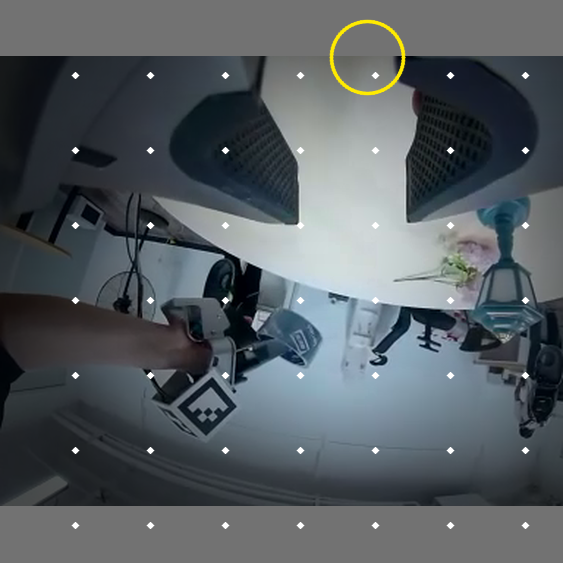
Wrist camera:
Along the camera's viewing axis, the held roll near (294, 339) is 30cm out.
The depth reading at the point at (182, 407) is 22cm.
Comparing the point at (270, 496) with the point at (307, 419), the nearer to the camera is the point at (270, 496).
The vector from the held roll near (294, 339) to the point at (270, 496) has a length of 281cm.
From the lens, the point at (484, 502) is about 128cm away.
